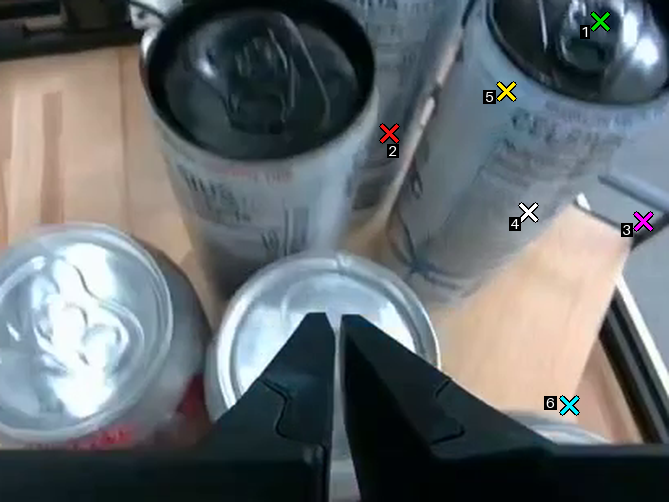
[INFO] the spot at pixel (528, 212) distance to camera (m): 0.17
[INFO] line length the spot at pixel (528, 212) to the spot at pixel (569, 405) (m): 0.13
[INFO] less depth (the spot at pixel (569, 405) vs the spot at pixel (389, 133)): spot at pixel (389, 133)
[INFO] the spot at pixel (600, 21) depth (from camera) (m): 0.13
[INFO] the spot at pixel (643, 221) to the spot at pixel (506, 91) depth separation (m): 0.15
